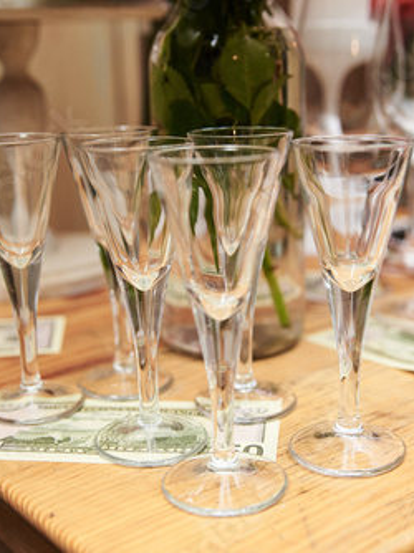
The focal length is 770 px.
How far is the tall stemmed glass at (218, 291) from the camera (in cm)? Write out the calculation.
Edges: (214, 145), (223, 516)
True size ≈ 23.3 cm
Size in pixels = √((223 - 214)² + (516 - 145)²) = 371 px
Depth = focal length · true size / size in pixels = 770 · 23.3 / 371 = 48.4 cm
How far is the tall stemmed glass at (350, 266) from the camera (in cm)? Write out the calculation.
Edges: (354, 135), (346, 476)
True size ≈ 23.7 cm
Size in pixels = √((354 - 346)² + (476 - 135)²) = 341 px
Depth = focal length · true size / size in pixels = 770 · 23.7 / 341 = 53.5 cm
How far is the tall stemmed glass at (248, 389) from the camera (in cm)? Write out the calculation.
Edges: (239, 127), (243, 423)
True size ≈ 24.9 cm
Size in pixels = √((243 - 239)² + (423 - 127)²) = 296 px
Depth = focal length · true size / size in pixels = 770 · 24.9 / 296 = 64.8 cm
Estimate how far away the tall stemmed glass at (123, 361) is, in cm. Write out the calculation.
Edges: (110, 125), (110, 400)
True size ≈ 25.4 cm
Size in pixels = 400 - 125 = 275 px
Depth = focal length · true size / size in pixels = 770 · 25.4 / 275 = 71.1 cm
